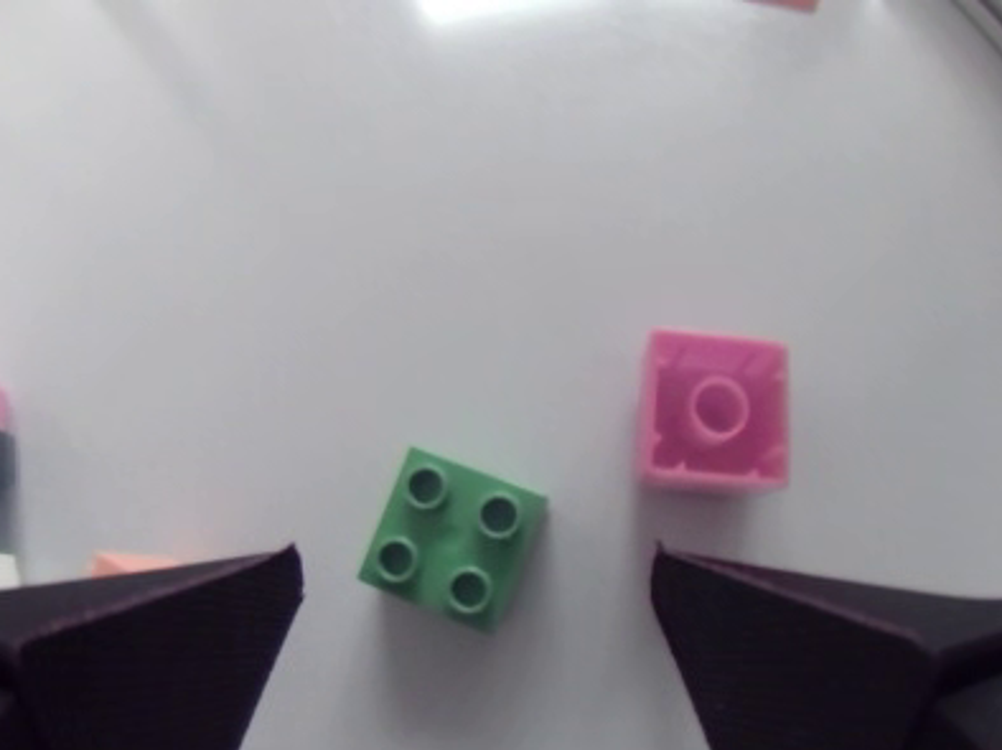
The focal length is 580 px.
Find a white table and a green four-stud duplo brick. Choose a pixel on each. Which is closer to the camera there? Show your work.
White table: pixel (451, 204), depth ~ 15.9 cm
Green four-stud duplo brick: pixel (453, 537), depth ~ 11.6 cm
Depths: 11.6 < 15.9
Closer: green four-stud duplo brick
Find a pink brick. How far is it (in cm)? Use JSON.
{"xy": [715, 410], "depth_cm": 11.6}
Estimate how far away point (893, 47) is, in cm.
15.8
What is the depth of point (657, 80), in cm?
16.3
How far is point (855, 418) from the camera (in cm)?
12.8
